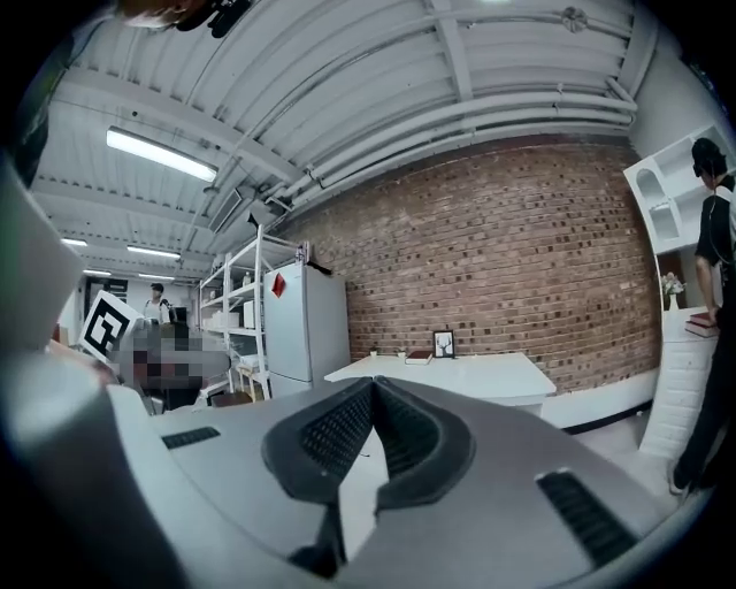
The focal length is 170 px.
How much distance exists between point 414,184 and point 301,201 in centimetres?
129.1

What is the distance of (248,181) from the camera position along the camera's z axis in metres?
1.75

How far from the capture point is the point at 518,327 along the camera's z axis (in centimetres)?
102.0

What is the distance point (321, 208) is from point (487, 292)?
197.8 cm

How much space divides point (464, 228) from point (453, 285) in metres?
0.46

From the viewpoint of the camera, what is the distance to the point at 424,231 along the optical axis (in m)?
1.38

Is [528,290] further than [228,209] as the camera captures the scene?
No

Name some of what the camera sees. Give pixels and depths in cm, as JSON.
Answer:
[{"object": "worktop", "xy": [460, 371], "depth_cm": 91.5}]

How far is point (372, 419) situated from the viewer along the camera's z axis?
0.308 ft

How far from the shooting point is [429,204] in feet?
4.47

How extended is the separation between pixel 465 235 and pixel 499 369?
0.98 meters

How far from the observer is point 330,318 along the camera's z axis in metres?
1.40

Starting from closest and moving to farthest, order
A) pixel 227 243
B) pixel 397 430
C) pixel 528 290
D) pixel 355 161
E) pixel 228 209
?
1. pixel 397 430
2. pixel 528 290
3. pixel 355 161
4. pixel 228 209
5. pixel 227 243

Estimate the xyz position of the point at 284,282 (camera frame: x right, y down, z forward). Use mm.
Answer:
(-665, -99, 1238)

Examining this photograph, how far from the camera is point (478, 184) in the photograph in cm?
116.9

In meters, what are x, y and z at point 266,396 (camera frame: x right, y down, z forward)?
(-0.943, 0.895, 1.285)

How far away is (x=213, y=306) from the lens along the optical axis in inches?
91.51

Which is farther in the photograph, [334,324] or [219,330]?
[219,330]
